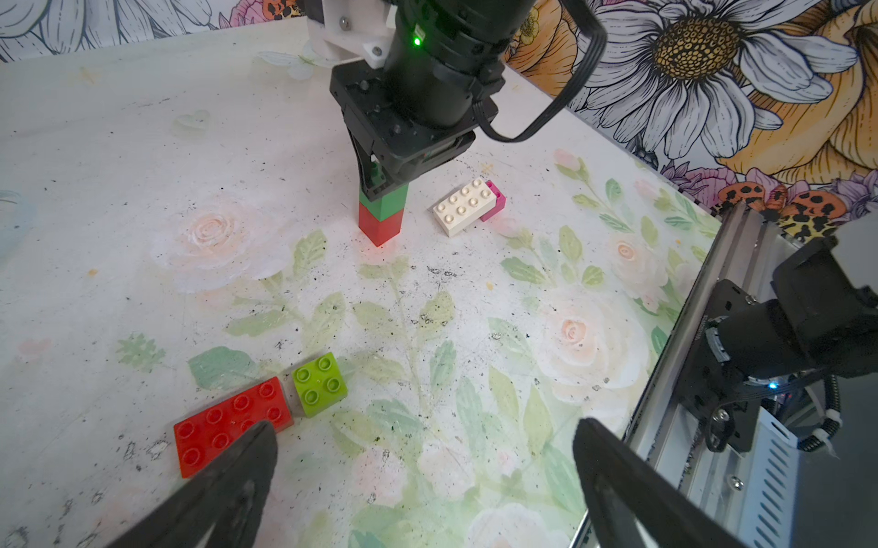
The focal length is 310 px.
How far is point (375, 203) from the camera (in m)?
0.27
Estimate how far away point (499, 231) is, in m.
0.36
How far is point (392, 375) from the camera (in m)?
0.25
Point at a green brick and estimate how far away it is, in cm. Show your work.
Position in the image: (321, 389)
Opposite edges: (309, 362), (329, 406)
Span in pixels = sqrt((329 - 309)^2 + (406 - 362)^2) = 48 px
True span: about 3.3 cm
Distance = focal length * true span / span in pixels = 310 * 3.3 / 48 = 21.3 cm
